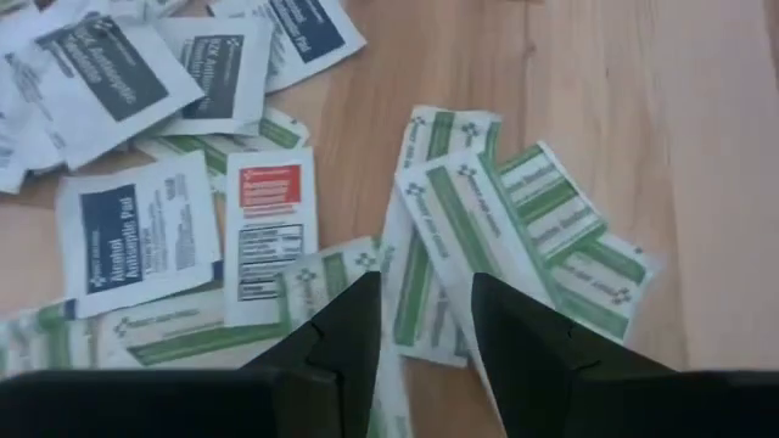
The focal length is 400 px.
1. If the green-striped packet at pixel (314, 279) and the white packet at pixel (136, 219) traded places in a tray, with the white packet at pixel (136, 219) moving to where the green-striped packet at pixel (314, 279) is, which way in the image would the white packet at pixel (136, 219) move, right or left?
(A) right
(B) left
(A) right
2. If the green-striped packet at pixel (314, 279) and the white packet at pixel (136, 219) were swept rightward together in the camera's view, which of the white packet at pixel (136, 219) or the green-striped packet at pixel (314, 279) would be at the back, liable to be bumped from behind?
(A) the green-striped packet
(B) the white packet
(B) the white packet
